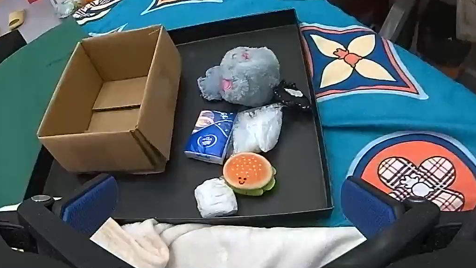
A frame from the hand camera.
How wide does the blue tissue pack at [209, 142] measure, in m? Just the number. 0.049
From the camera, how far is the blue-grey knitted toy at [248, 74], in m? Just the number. 0.435
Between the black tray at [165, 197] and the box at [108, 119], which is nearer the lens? black tray
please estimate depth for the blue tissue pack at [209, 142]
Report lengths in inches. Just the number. 16.8
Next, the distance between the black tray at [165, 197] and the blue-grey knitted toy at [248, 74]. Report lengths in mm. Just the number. 183
